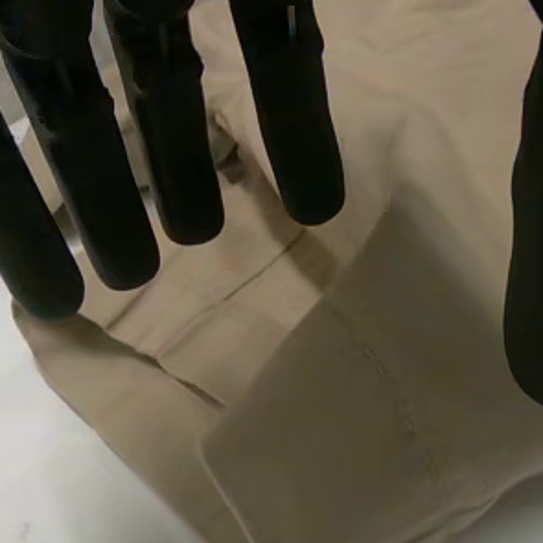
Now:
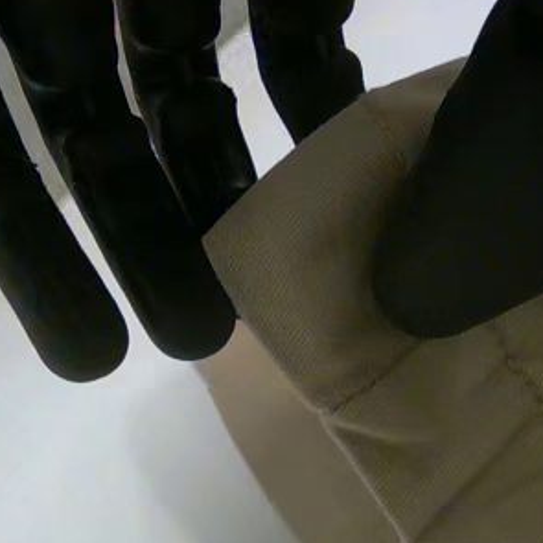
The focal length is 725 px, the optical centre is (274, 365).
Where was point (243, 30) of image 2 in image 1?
[204, 9]
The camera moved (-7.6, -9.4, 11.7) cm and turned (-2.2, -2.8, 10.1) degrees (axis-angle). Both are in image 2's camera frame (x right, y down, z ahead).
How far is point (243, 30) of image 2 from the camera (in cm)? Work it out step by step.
Same point in image 1: (204, 9)
Lens distortion: small
Corrected for the turn = (204, 9) rotated by (2.2, 2.8, -10.1) degrees = (174, -9)
Disparity in x = 174 - 243 = -69 px
Pixels from centre = 174 - 274 = -100 px
Depth = (focal length · move right - pixels from centre · move ahead) / disparity = (725 · (-7.6) - (-100) · 11.7) / (-69) = (-5510 - (-1170)) / (-69) = -4340 / (-69) = 62.9 cm
